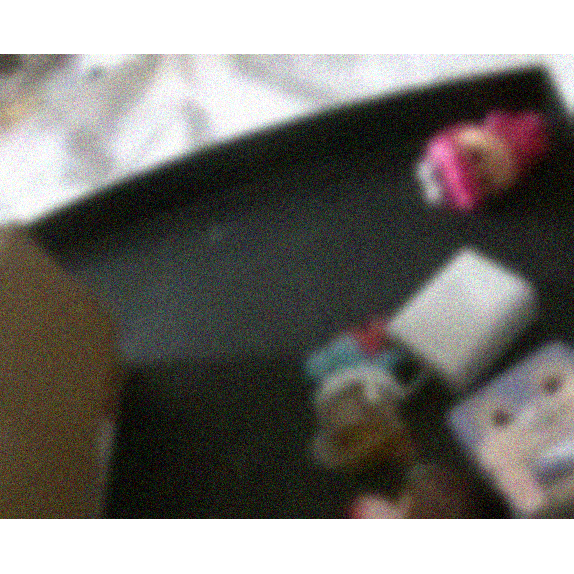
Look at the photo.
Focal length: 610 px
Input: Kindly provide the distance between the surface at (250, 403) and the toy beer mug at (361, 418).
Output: 2.4 inches
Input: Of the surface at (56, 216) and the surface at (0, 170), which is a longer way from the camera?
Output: The surface at (0, 170)
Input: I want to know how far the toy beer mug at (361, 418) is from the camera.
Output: 7.8 inches
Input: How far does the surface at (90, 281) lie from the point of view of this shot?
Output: 14.2 inches
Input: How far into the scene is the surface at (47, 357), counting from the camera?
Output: 8.9 inches
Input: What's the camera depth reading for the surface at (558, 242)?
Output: 9.4 inches
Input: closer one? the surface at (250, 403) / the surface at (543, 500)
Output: The surface at (543, 500)
